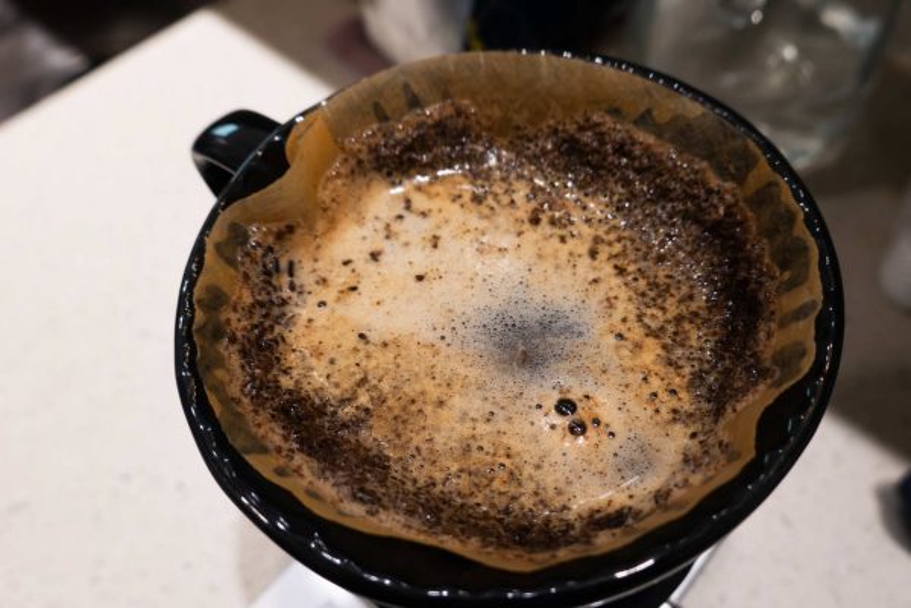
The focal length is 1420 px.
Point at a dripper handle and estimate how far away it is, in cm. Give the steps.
Position in the image: (230, 146)
Endpoints: (201, 174), (260, 114)
Size in the image = √((260 - 201)² + (174 - 114)²) = 84 px
Actual size ≈ 1.5 cm
Depth = focal length × actual size / size in the image = 1420 × 1.5 / 84 = 25.4 cm
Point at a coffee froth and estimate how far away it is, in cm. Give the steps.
Position in the image: (504, 332)
Endpoints: (231, 354), (769, 309)
Size in the image = √((769 - 231)² + (354 - 309)²) = 540 px
Actual size ≈ 9.4 cm
Depth = focal length × actual size / size in the image = 1420 × 9.4 / 540 = 24.7 cm
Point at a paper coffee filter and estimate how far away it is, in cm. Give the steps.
Position in the image: (507, 111)
Endpoints: (207, 248), (799, 207)
Size in the image = √((799 - 207)² + (248 - 207)²) = 593 px
Actual size ≈ 10.6 cm
Depth = focal length × actual size / size in the image = 1420 × 10.6 / 593 = 25.4 cm
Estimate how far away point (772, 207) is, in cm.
24.0
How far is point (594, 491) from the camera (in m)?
0.229
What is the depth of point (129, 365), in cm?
33.7
